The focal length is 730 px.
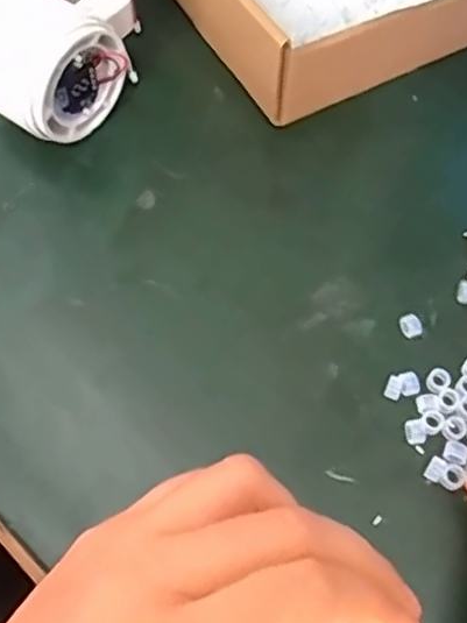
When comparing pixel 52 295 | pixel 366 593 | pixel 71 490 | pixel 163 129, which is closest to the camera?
pixel 366 593

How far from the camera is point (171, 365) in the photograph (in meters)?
0.296

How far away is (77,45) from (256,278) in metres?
0.124

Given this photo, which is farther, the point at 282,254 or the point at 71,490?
the point at 282,254

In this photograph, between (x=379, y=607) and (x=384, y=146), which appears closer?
(x=379, y=607)

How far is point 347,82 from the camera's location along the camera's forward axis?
1.144 feet

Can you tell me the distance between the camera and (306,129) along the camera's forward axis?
35.3cm

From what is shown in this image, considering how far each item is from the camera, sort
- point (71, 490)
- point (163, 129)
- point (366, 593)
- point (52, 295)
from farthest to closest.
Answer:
point (163, 129) → point (52, 295) → point (71, 490) → point (366, 593)

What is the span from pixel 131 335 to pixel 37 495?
6.8 cm

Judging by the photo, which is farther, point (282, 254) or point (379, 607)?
point (282, 254)

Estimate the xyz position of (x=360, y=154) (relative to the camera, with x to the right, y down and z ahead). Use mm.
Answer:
(62, -77, 349)

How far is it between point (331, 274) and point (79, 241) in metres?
0.110

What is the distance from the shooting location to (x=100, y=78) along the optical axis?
33.1 centimetres

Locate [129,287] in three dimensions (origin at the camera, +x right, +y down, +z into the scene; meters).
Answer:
(-0.043, -0.010, 0.309)

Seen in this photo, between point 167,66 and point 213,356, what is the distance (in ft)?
0.530

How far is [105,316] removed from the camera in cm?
30.2

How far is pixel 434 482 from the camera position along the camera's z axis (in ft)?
0.892

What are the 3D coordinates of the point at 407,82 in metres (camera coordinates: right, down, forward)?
(0.091, -0.120, 0.369)

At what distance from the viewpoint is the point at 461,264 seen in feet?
1.037

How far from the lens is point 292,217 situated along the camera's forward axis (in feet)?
1.086

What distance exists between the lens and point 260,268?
0.318 m

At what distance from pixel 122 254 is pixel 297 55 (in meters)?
0.116

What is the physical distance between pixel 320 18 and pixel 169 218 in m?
0.127
